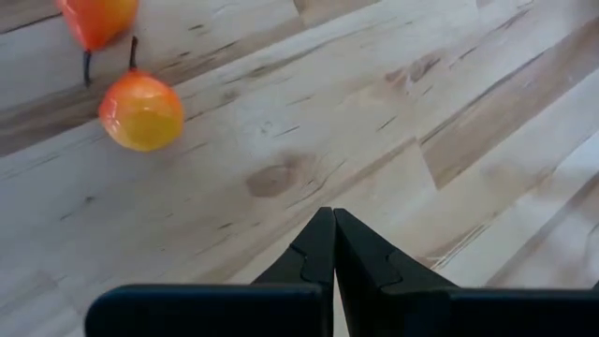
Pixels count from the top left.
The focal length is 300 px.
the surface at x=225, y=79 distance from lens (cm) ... 15.7
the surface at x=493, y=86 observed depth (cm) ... 23.2
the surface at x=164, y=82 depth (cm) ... 14.6
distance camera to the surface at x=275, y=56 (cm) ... 16.6
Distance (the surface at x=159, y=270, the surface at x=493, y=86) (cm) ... 26.0
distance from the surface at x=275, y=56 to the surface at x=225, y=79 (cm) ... 3.1
